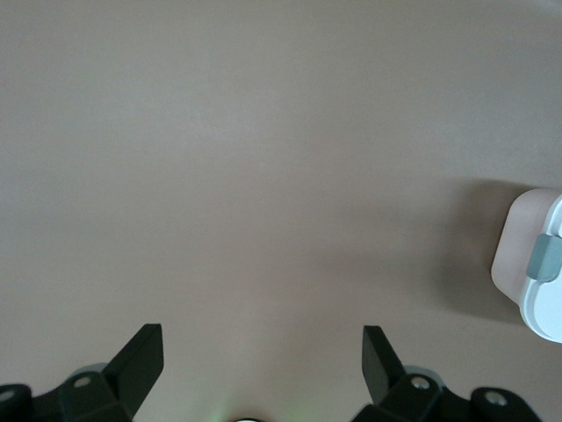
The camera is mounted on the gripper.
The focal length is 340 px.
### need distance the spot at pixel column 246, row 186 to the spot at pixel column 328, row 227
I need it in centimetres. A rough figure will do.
17cm

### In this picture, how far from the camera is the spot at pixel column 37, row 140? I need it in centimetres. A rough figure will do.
63cm

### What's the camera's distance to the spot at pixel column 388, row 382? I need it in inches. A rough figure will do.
4in

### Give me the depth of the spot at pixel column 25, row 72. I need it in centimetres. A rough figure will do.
61cm

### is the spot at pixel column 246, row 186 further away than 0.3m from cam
yes

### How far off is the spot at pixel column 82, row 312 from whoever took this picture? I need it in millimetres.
686mm

